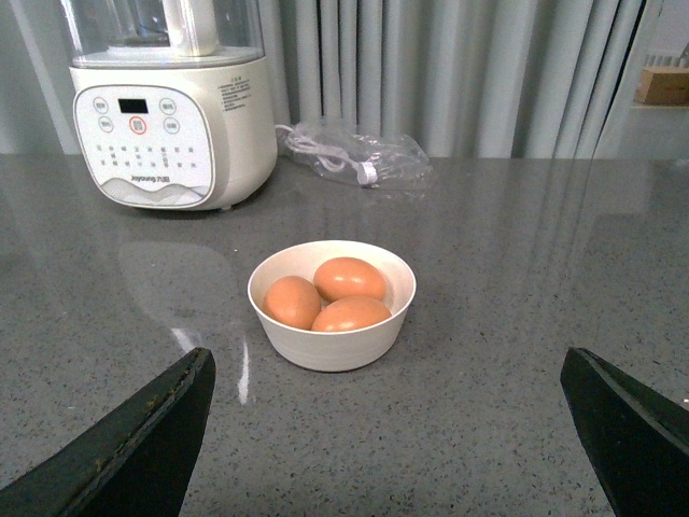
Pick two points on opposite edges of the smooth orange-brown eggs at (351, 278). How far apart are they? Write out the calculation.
Real size ≈ 5.5 cm
Endpoints: (313, 279), (384, 278)
Size in pixels = √((384 - 313)² + (279 - 278)²) = 71 px
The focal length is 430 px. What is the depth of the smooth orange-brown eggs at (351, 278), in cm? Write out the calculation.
Depth = focal length × real size / size in pixels = 430 × 5.5 / 71 = 33.3 cm
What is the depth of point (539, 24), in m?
0.618
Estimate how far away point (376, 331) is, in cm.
27.2
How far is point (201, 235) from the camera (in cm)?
47.6
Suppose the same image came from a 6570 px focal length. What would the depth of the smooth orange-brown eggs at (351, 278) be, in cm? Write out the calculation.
Depth = focal length × real size / size in pixels = 6570 × 5.5 / 71 = 508.9 cm
